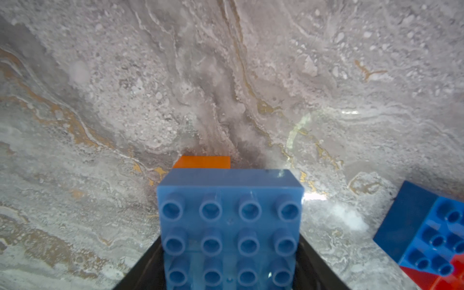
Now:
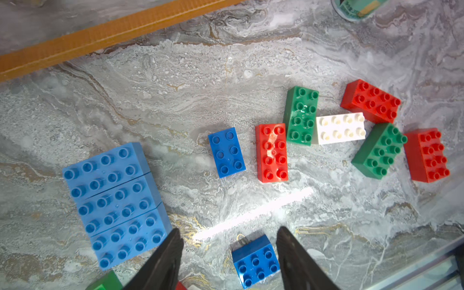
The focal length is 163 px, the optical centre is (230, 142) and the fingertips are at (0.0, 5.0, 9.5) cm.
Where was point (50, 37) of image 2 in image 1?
out of view
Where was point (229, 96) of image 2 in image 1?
[445, 129]
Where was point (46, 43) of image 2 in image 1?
out of view
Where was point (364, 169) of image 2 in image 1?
out of view
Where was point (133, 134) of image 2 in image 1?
[257, 130]
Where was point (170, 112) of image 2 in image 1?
[334, 117]
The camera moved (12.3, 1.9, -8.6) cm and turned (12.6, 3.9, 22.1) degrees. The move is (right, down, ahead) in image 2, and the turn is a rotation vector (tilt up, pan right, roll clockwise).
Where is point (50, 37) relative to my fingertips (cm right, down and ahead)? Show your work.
Same point in image 1: out of view, so can't triangulate
Depth ≈ 17.7 cm
Right of the camera ≈ -19.6 cm
Down from the camera ≈ -10.7 cm
Offset = (right, down, depth) - fingertips = (-19.6, -10.7, 17.7) - (0.0, 5.0, 9.5) = (-19.6, -15.7, 8.2) cm
Between the fingers? no
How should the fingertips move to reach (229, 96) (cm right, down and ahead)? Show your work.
Same point in image 1: (445, 129)
Lens distortion: small
With the camera's turn undone = (445, 129) rotated by (-12.6, -3.9, -22.1) degrees = (398, 95)
Parallax in x = 398 - 229 = 169 px
Pixels from centre = 398 - 230 = 168 px
Depth = (focal length * move right - pixels from centre * move ahead) / parallax = (163 * 12.3 - 168 * (-8.6)) / 169 = (2004.9 - (-1444.8)) / 169 = 3449.7 / 169 = 20.4 cm
Right of the camera ≈ -0.1 cm
Down from the camera ≈ -5.4 cm
Offset = (right, down, depth) - fingertips = (-0.1, -5.4, 20.4) - (0.0, 5.0, 9.5) = (-0.1, -10.4, 10.9) cm
Between the fingers? no
